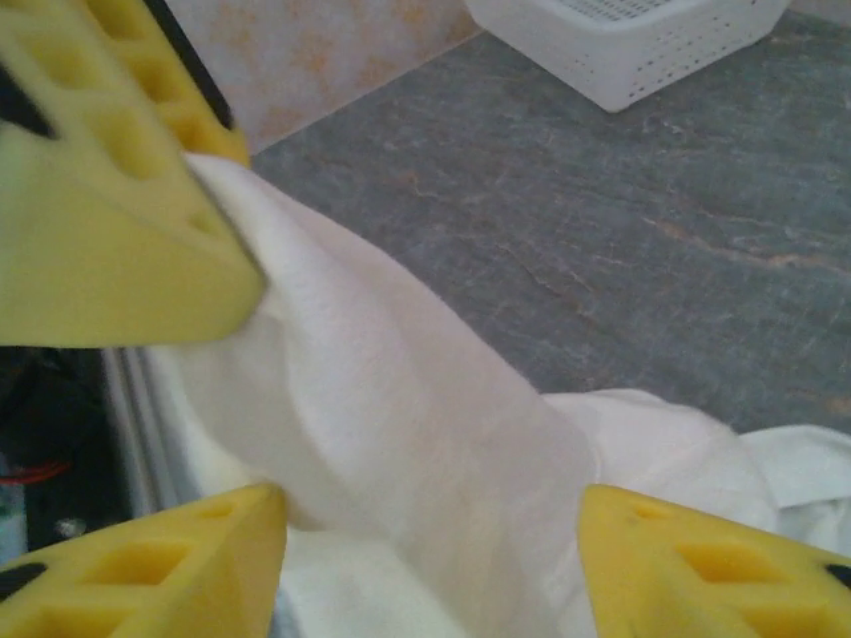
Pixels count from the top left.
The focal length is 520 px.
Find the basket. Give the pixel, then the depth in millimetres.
x=638, y=33, 396 millimetres
